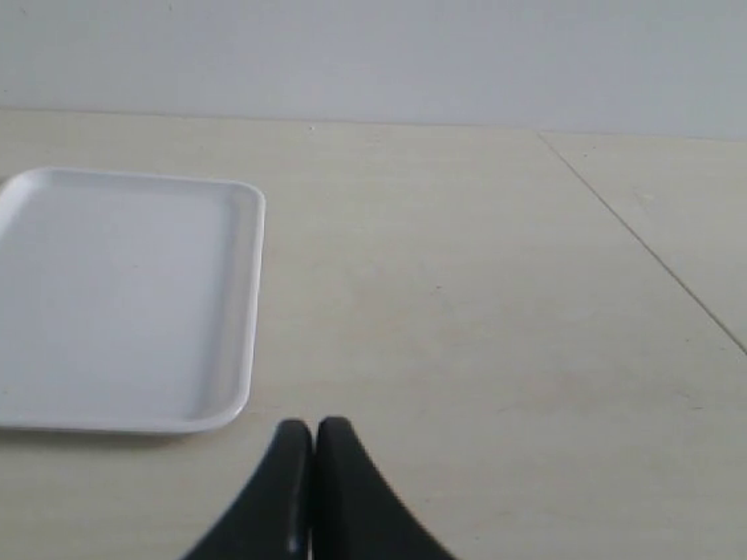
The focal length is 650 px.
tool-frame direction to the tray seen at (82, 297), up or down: down
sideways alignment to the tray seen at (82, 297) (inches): left: 6
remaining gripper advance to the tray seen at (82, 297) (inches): 11
